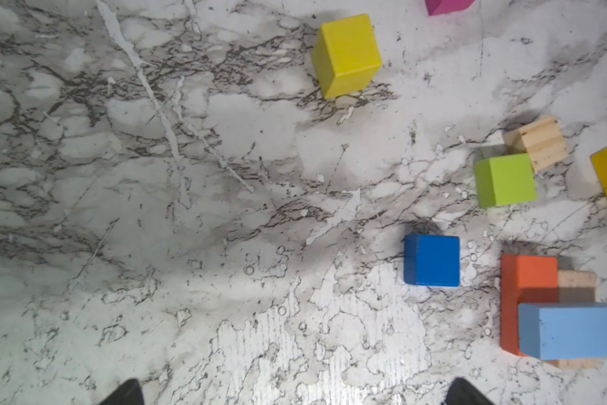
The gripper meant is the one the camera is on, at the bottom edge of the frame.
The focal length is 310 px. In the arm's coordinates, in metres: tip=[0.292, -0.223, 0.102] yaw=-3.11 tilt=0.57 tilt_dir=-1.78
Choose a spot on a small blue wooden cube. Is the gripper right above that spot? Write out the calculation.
Small blue wooden cube: pixel (429, 252)
Going straight down, the gripper lands at: (264, 323)
Error right in the image ≈ 0.099 m
Error up in the image ≈ 0.040 m
Image right, in the arm's axes = (cos(yaw), sin(yaw)) = (cos(-3.11), sin(-3.11)) = (-1.000, -0.032)
Image up, in the arm's axes = (-sin(yaw), cos(yaw)) = (0.032, -1.000)
Move = error right · image right + error up · image up = 0.099 · (-1.000, -0.032) + 0.040 · (0.032, -1.000) = (-0.098, -0.043) m
New position = tip + move = (0.292, -0.223) + (-0.098, -0.043) = (0.194, -0.266) m
Length of the move = √((-0.098)² + (-0.043)²) = 0.107 m
Lined up (within 0.02 m)? 0.107 ≥ 0.02, so no
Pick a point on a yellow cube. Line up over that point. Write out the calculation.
Yellow cube: pixel (346, 55)
Going straight down, the gripper lands at: (264, 323)
Error right in the image ≈ 0.044 m
Error up in the image ≈ 0.145 m
Image right, in the arm's axes = (cos(yaw), sin(yaw)) = (cos(-3.11), sin(-3.11)) = (-1.000, -0.032)
Image up, in the arm's axes = (-sin(yaw), cos(yaw)) = (0.032, -1.000)
Move = error right · image right + error up · image up = 0.044 · (-1.000, -0.032) + 0.145 · (0.032, -1.000) = (-0.039, -0.146) m
New position = tip + move = (0.292, -0.223) + (-0.039, -0.146) = (0.253, -0.369) m
Length of the move = √((-0.039)² + (-0.146)²) = 0.151 m
Already lined up (within 0.02 m)? 0.151 ≥ 0.02, so no
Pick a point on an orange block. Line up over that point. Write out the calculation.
Orange block: pixel (528, 272)
Going straight down, the gripper lands at: (264, 323)
Error right in the image ≈ 0.168 m
Error up in the image ≈ 0.028 m
Image right, in the arm's axes = (cos(yaw), sin(yaw)) = (cos(-3.11), sin(-3.11)) = (-1.000, -0.032)
Image up, in the arm's axes = (-sin(yaw), cos(yaw)) = (0.032, -1.000)
Move = error right · image right + error up · image up = 0.168 · (-1.000, -0.032) + 0.028 · (0.032, -1.000) = (-0.167, -0.033) m
New position = tip + move = (0.292, -0.223) + (-0.167, -0.033) = (0.125, -0.256) m
Length of the move = √((-0.167)² + (-0.033)²) = 0.170 m
Already lined up (within 0.02 m)? 0.170 ≥ 0.02, so no
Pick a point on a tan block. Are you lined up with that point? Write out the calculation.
Tan block: pixel (537, 140)
Going straight down, the gripper lands at: (264, 323)
Error right in the image ≈ 0.180 m
Error up in the image ≈ 0.109 m
Image right, in the arm's axes = (cos(yaw), sin(yaw)) = (cos(-3.11), sin(-3.11)) = (-1.000, -0.032)
Image up, in the arm's axes = (-sin(yaw), cos(yaw)) = (0.032, -1.000)
Move = error right · image right + error up · image up = 0.180 · (-1.000, -0.032) + 0.109 · (0.032, -1.000) = (-0.177, -0.115) m
New position = tip + move = (0.292, -0.223) + (-0.177, -0.115) = (0.115, -0.338) m
Length of the move = √((-0.177)² + (-0.115)²) = 0.211 m
Lined up (within 0.02 m)? 0.211 ≥ 0.02, so no
